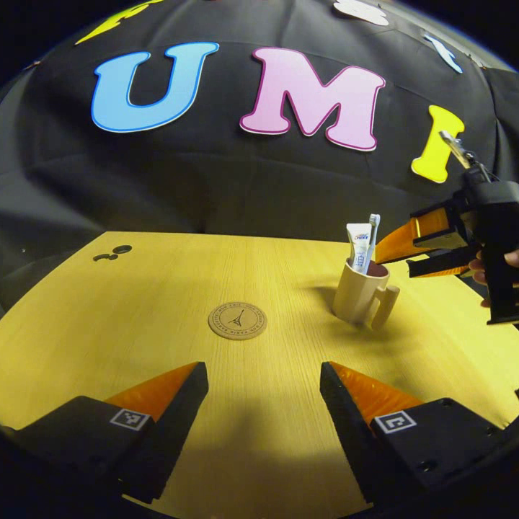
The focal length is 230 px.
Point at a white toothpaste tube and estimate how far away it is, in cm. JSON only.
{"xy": [359, 229], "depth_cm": 33.5}
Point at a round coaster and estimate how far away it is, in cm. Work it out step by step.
Location: (237, 318)
Endpoints: (208, 321), (266, 321)
Apparent span = 266 - 208 = 58 px
True span ~ 8.4 cm
Depth = focal length * true span / apparent span = 230 * 8.4 / 58 = 33.3 cm
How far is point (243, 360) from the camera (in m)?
0.258
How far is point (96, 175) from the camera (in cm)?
43.9
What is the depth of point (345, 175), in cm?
54.7
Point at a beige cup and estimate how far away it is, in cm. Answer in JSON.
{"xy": [362, 289], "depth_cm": 32.6}
